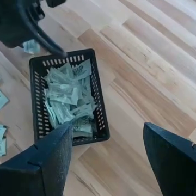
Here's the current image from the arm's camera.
end effector to the bin located at (106, 133) axial	0.139 m
